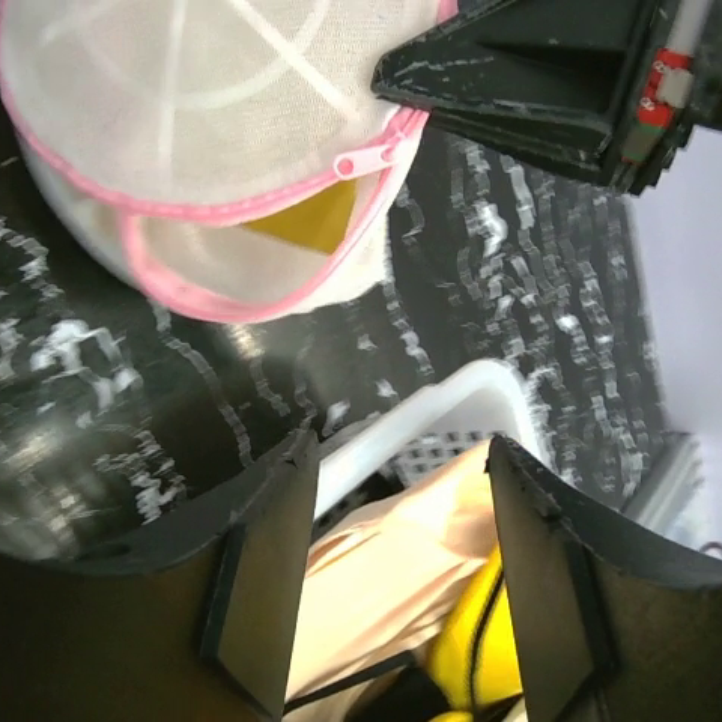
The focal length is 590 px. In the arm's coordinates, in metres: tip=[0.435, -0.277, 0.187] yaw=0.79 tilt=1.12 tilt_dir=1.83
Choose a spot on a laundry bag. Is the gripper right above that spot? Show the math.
Laundry bag: pixel (211, 143)
Spot straight below the gripper: (133, 411)
Gap right in the picture ≈ -0.014 m (as if seen from straight overhead; perspective puts the point's pixel right of the landing spot)
Gap up in the picture ≈ 0.095 m
Picture right, in the arm's axes = (cos(yaw), sin(yaw)) = (cos(0.79), sin(0.79)) = (0.704, 0.710)
Picture up, in the arm's axes = (-sin(yaw), cos(yaw)) = (-0.710, 0.704)
Move = gap right × picture right + gap up × picture up = -0.014 × (0.704, 0.710) + 0.095 × (-0.710, 0.704) = (-0.077, 0.057) m
New position = tip + move = (0.435, -0.277) + (-0.077, 0.057) = (0.358, -0.220) m
Length of the move = √((-0.077)² + 0.057²) = 0.096 m
Lined up (within 0.02 m)? 0.096 ≥ 0.02, so no
